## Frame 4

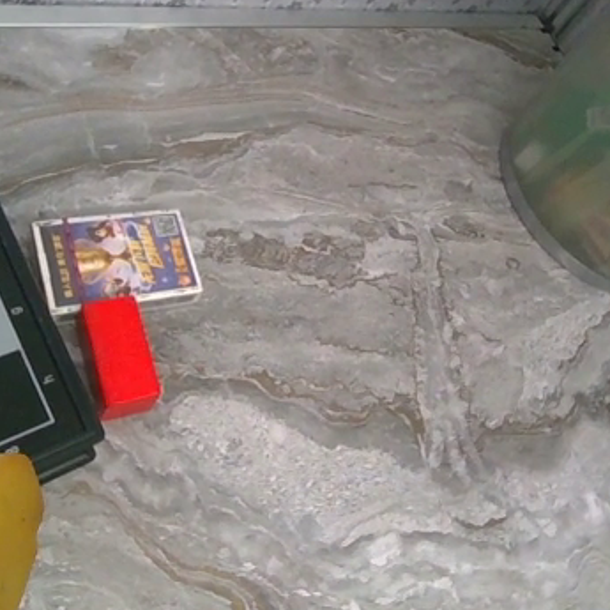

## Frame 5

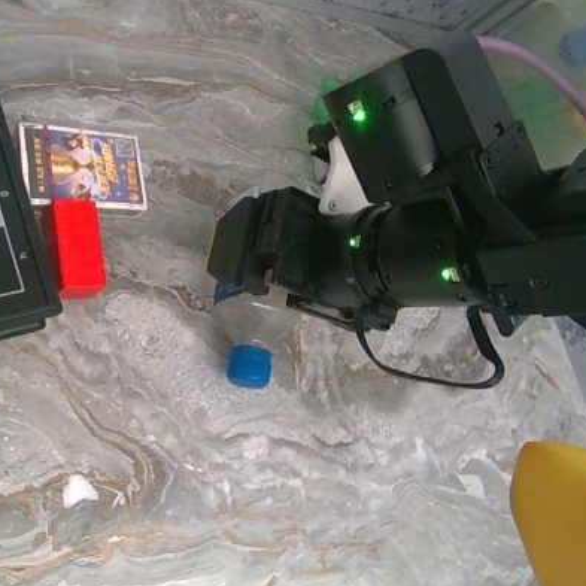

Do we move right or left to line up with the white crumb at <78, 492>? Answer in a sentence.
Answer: To center on the white crumb at <78, 492>, the arm must translate left.
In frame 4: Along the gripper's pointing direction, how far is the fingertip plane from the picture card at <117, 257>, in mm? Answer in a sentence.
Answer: The approach-axis offset between the TCP and the picture card at <117, 257> is 293 millimeters.
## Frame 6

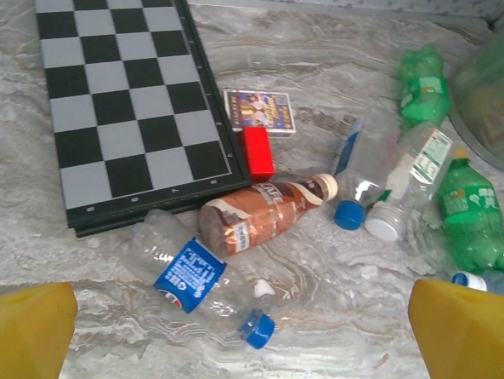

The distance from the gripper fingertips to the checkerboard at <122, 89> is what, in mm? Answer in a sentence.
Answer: The checkerboard at <122, 89> is located 320 millimeters from the end effector's fingertips.
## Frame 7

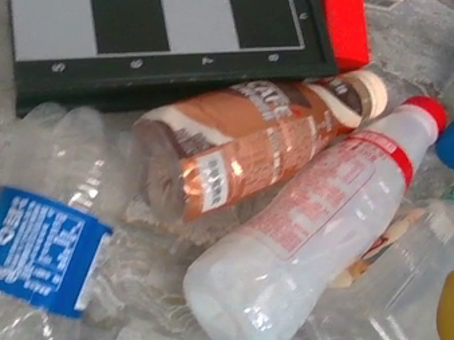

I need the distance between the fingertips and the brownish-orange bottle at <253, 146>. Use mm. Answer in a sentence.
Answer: From the fingertips, the distance to the brownish-orange bottle at <253, 146> comes to 166 millimeters.
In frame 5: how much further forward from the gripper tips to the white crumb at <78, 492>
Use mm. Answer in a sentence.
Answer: Along the tool axis, the white crumb at <78, 492> sits beyond the tool tip by 187 millimeters.
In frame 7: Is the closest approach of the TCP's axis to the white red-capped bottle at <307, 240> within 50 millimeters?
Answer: No.
